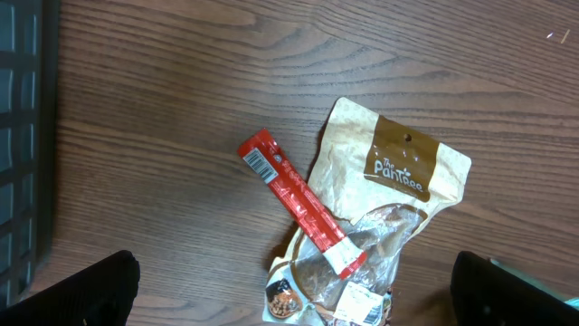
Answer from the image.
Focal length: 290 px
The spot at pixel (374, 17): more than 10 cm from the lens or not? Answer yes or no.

Yes.

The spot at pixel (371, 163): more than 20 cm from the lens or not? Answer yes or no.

Yes.

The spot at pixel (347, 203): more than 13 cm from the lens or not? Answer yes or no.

Yes.

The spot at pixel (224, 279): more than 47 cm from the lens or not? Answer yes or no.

No.

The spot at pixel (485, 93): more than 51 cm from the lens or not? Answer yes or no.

No.

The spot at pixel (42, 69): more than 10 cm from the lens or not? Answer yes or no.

Yes.

